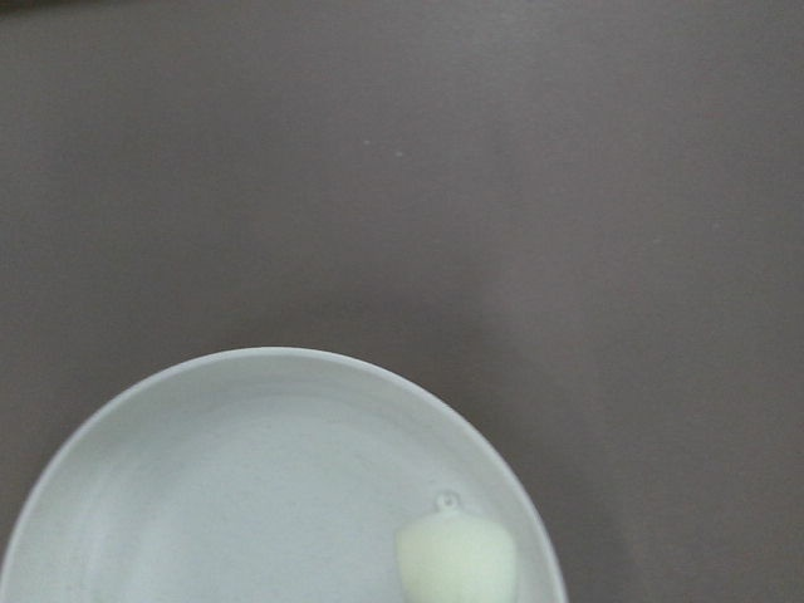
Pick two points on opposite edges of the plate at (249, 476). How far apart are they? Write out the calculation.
Physical size ≈ 16.7 cm
Edge pixels: (43, 475), (513, 475)
Apparent size = 513 - 43 = 470 px
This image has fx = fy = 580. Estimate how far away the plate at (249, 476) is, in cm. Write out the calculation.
Distance from the camera = focal length * physical size / apparent size = 580 * 16.7 / 470 = 20.6 cm
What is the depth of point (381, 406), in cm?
21.3
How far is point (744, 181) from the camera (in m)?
0.236
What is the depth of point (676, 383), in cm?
22.8
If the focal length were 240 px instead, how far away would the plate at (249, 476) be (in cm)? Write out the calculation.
Distance from the camera = focal length * physical size / apparent size = 240 * 16.7 / 470 = 8.5 cm
